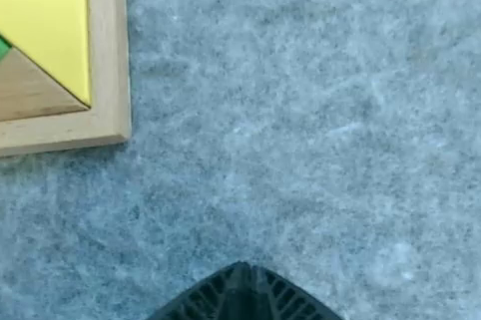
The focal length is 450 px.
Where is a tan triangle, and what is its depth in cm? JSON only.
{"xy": [15, 91], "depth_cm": 14.5}
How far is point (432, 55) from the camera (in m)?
0.142
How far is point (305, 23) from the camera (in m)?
0.148
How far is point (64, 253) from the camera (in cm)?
14.4
